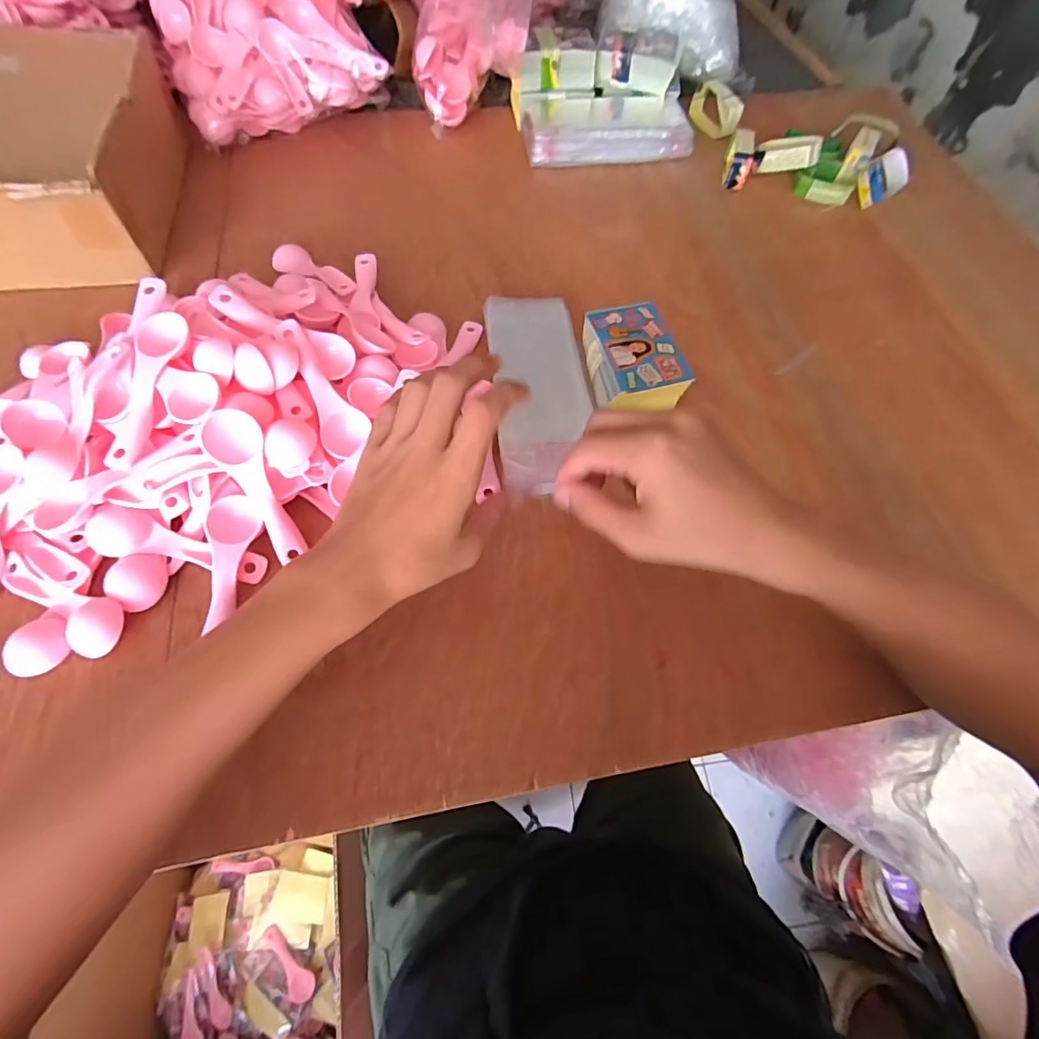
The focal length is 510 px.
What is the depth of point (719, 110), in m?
0.654
